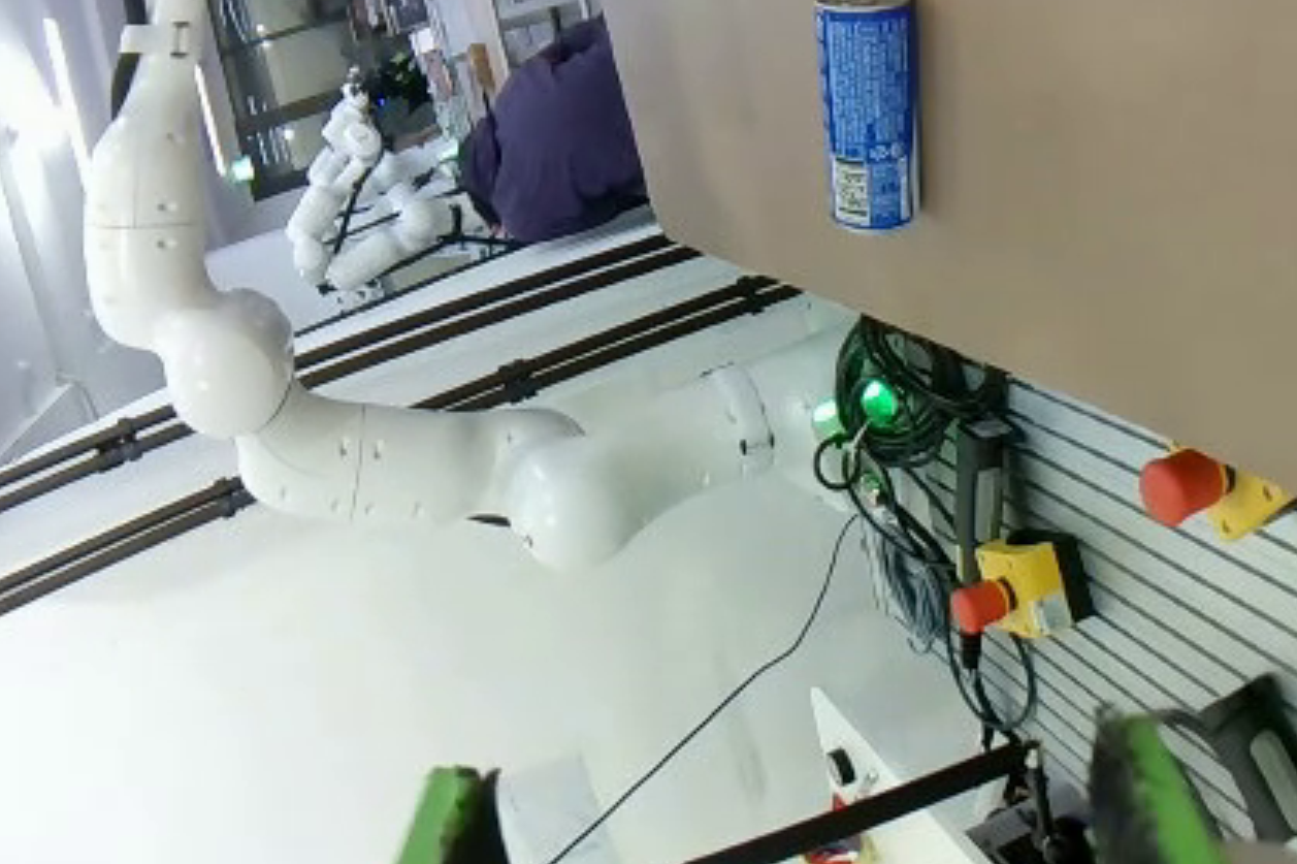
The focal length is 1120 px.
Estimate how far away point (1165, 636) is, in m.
0.80
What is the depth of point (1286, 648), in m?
0.67
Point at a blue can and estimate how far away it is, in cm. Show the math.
Location: (865, 109)
Edge pixels: (824, 106), (917, 106)
Apparent size = 917 - 824 = 93 px
Actual size ≈ 5.1 cm
Depth = focal length × actual size / apparent size = 1120 × 5.1 / 93 = 61.4 cm
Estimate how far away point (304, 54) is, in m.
7.16
